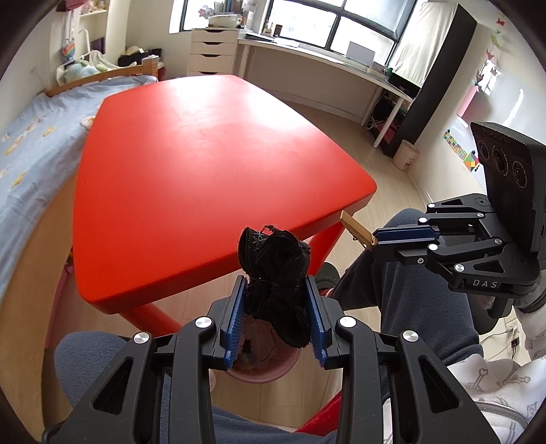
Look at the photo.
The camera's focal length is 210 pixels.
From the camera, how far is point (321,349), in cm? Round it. Somewhere near 7 cm.
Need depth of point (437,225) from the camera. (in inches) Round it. Point (437,225) sits about 6 in away.
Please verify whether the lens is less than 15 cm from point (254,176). no
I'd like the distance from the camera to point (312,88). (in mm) It's 1701 mm away.
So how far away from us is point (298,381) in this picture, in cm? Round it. Approximately 53 cm.
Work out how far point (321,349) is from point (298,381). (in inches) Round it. They're about 25 in apart.
